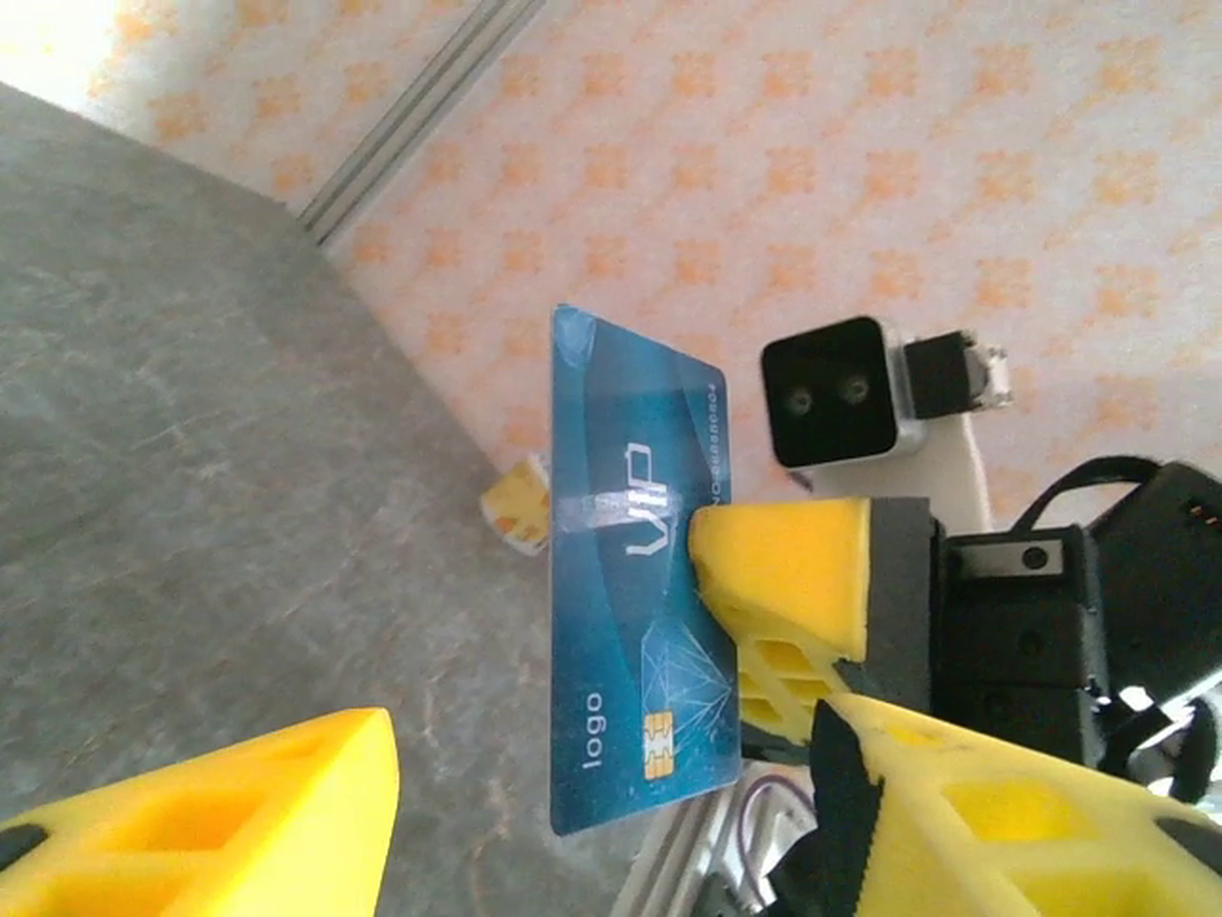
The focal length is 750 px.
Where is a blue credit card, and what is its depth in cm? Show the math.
Location: (642, 658)
Edges: (645, 809), (647, 339)
Span in pixels = √((647 − 645)² + (809 − 339)²) = 470 px
True span ≈ 8.4 cm
Distance from the camera = focal length × true span / span in pixels = 750 × 8.4 / 470 = 13.4 cm
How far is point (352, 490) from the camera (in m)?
0.522
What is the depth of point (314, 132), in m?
0.776
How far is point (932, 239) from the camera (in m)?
0.675
